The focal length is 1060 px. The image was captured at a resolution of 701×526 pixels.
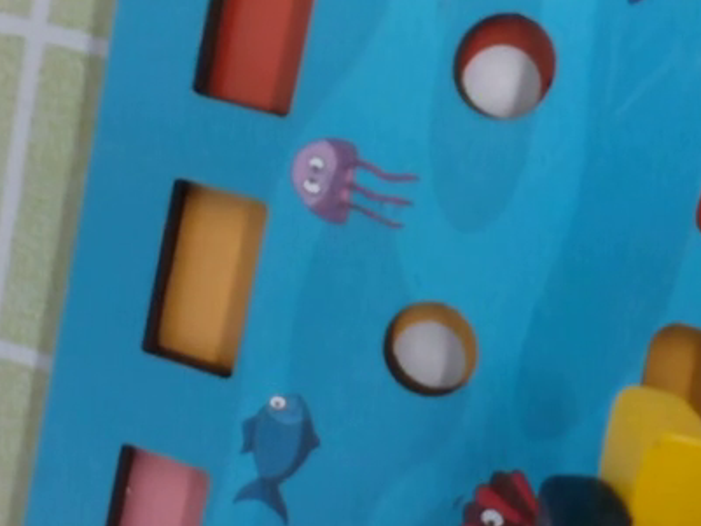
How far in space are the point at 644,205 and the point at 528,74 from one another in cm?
2.2

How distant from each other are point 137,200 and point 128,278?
1.1cm

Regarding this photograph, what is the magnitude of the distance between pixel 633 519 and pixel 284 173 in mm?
63

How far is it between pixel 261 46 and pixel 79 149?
3.4 cm

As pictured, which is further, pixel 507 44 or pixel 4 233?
pixel 4 233

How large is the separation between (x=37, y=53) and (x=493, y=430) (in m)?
0.09

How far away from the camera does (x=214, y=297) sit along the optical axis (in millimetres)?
150

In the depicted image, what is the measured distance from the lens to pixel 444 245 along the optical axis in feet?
0.44

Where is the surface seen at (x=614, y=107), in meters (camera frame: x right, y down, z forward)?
(0.032, -0.019, 0.127)

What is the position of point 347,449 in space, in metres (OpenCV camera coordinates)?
(0.000, 0.025, 0.143)

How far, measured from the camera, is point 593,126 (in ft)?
0.42

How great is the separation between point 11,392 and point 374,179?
0.230 ft

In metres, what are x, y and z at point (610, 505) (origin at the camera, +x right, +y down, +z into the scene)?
(0.026, 0.024, 0.105)

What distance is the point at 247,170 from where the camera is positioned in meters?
0.14

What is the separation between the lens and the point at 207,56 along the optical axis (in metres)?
0.14

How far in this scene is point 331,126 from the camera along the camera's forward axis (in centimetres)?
13.8

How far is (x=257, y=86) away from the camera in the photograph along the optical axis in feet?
0.47

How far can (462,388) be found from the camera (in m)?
0.14

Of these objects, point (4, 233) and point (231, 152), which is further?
point (4, 233)

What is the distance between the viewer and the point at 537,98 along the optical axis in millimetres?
133
